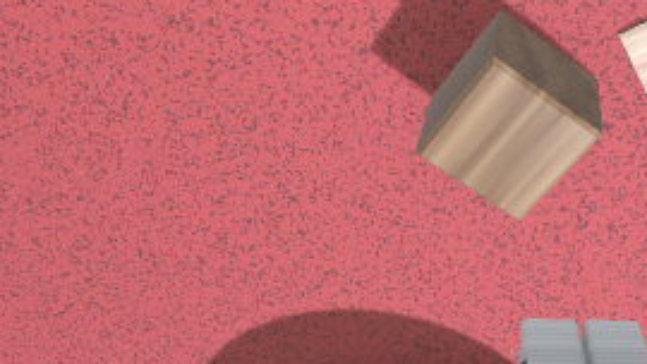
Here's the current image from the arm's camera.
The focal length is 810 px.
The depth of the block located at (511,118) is 22.7 cm.
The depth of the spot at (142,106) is 30.4 cm.
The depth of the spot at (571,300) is 30.5 cm.
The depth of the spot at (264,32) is 27.7 cm.
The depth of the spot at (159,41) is 28.8 cm.
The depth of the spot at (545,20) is 24.9 cm.
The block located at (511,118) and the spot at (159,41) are 12.7 cm apart.
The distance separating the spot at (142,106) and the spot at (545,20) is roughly 14.6 cm.
